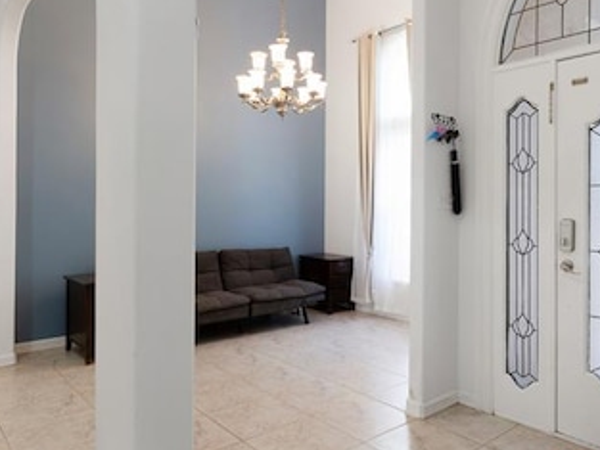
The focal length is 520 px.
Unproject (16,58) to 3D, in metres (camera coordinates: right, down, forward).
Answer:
(-2.23, -1.36, 4.54)

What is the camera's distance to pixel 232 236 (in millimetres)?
6092

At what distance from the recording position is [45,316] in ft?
16.6

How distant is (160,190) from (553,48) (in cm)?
230

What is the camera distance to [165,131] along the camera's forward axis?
1.88 metres

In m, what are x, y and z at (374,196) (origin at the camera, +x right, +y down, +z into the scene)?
(0.90, -0.34, 6.01)

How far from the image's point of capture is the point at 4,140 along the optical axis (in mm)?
4532

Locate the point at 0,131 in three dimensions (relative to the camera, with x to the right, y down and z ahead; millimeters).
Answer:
(-2313, -758, 4508)

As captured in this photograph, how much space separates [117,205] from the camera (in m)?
1.96

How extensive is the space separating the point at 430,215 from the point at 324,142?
3839 millimetres

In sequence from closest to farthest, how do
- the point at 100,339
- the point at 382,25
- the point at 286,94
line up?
the point at 100,339, the point at 286,94, the point at 382,25

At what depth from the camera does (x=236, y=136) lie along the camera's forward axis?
6.06m

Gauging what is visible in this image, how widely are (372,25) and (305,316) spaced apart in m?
3.45

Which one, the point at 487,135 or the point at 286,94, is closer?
the point at 487,135

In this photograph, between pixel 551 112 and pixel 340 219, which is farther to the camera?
pixel 340 219

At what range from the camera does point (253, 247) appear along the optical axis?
617cm

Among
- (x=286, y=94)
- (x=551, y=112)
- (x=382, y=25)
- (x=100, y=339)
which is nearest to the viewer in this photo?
(x=100, y=339)

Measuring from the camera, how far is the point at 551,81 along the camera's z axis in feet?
8.94

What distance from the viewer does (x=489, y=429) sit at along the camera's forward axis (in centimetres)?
294

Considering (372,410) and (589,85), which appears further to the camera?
(372,410)

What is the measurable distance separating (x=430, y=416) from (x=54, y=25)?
4503mm

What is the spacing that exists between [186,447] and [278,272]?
4120mm

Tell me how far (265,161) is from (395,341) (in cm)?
266
